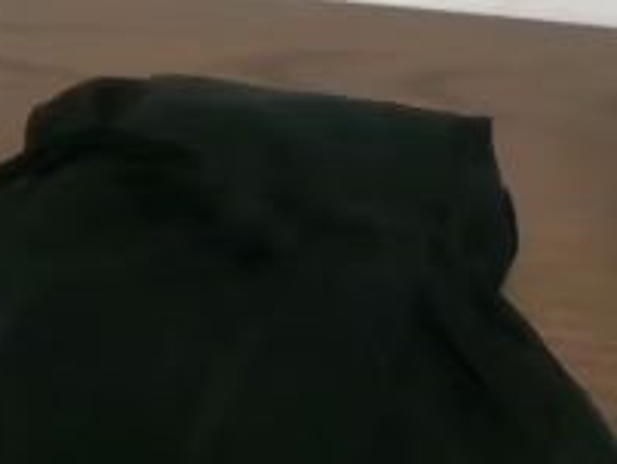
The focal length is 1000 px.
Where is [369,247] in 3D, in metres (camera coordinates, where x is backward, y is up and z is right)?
(-0.340, -0.005, 0.021)

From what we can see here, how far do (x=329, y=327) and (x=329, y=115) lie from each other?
146 mm

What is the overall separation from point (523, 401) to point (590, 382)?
2.94 inches

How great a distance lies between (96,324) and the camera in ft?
0.973

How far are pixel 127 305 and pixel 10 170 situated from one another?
0.115 metres

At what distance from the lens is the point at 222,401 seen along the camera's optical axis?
27.9cm

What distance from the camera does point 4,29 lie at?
558 mm

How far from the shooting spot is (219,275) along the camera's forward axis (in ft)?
1.051

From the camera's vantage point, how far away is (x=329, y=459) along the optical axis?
0.271 m

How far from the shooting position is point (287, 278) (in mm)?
323

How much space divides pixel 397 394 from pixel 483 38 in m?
0.350

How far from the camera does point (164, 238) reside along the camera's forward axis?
33.2 centimetres

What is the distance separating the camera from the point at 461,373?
301 millimetres

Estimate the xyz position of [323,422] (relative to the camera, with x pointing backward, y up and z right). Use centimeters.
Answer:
(-27.9, -5.2, 0.5)

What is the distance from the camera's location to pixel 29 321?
294 millimetres

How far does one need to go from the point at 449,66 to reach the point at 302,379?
1.019 feet

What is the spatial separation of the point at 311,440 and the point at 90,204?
0.121 meters

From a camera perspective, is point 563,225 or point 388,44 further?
point 388,44

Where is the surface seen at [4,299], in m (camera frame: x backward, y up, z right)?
(-0.301, -0.019, -0.089)
